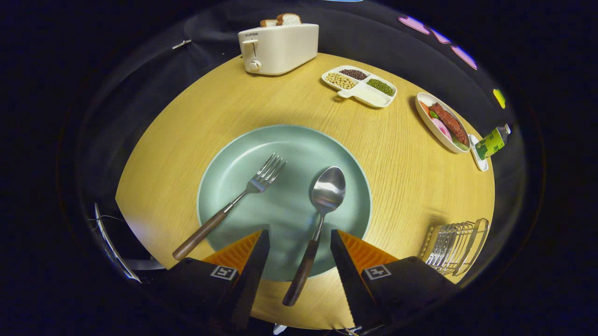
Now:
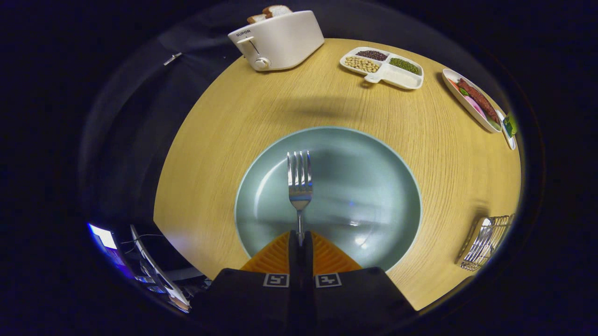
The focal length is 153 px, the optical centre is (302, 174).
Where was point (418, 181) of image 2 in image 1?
[369, 183]
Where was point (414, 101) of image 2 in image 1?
[378, 117]
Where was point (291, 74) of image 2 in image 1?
[276, 80]
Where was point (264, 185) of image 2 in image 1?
[229, 170]
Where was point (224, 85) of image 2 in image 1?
[215, 79]
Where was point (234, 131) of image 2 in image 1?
[212, 121]
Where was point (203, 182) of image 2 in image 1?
[172, 164]
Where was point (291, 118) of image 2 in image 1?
[265, 117]
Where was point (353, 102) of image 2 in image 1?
[322, 112]
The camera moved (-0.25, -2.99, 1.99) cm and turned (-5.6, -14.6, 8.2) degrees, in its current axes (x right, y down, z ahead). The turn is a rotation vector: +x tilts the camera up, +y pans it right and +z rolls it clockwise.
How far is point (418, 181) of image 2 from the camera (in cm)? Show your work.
Same point in image 1: (369, 183)
Lens distortion: too large to triangulate
Estimated depth: about 14.7 cm
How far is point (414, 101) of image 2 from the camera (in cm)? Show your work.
Same point in image 1: (378, 117)
Lens distortion: too large to triangulate
Estimated depth: about 16.8 cm
